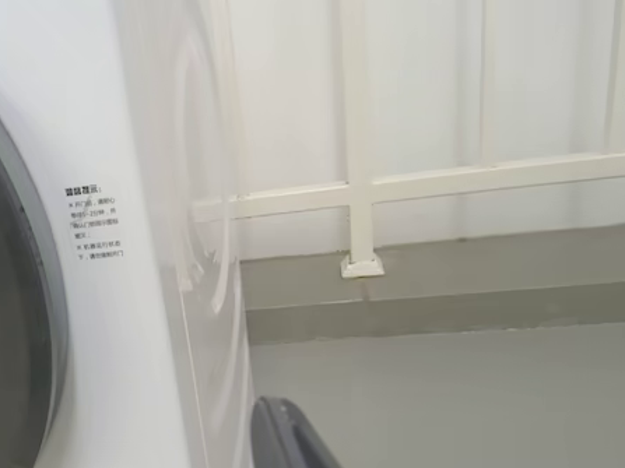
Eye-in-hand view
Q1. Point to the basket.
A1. not found

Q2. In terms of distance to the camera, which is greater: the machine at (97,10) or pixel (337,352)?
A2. pixel (337,352)

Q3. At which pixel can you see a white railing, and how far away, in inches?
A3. (529,173), 47.6 inches

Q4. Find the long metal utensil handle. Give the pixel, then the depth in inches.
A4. can't see any long metal utensil handle

